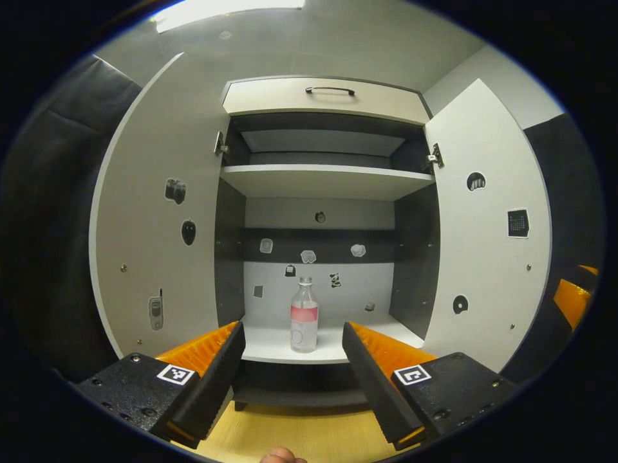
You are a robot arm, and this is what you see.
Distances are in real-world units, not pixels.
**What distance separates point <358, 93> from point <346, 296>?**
~640 millimetres

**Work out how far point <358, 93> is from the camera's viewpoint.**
~375 millimetres

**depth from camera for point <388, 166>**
~648 millimetres

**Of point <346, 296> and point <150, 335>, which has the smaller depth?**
point <150, 335>

